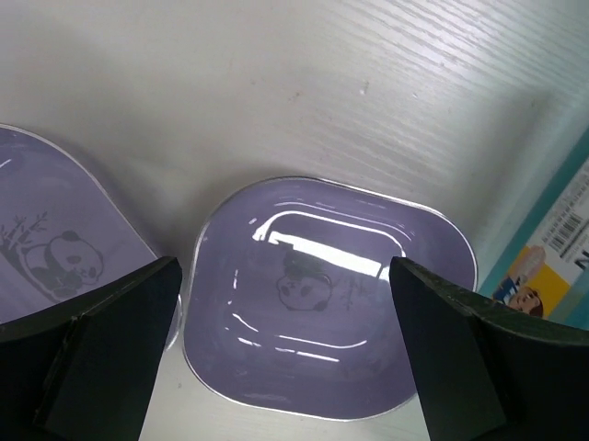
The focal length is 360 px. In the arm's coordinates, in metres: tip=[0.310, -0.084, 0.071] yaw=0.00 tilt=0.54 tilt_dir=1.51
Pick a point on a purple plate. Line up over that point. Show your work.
Purple plate: pixel (291, 330)
Where the gripper would land: (283, 219)
Gap right in the picture ~ 0.004 m
Gap up in the picture ~ -0.076 m
Picture right, in the arm's axes = (cos(yaw), sin(yaw)) = (cos(0.00), sin(0.00)) = (1.000, 0.000)
Picture up, in the arm's axes = (-sin(yaw), cos(yaw)) = (0.000, 1.000)
Move = gap right * picture right + gap up * picture up = 0.004 * (1.000, 0.000) + (-0.076) * (0.000, 1.000) = (0.004, -0.076) m
Target = tip + move = (0.310, -0.084) + (0.004, -0.076) = (0.314, -0.160) m
Distance to move = sqrt(0.004**2 + (-0.076)**2) = 0.076 m
Lined up already (within 0.02 m)? 0.076 >= 0.02, so no
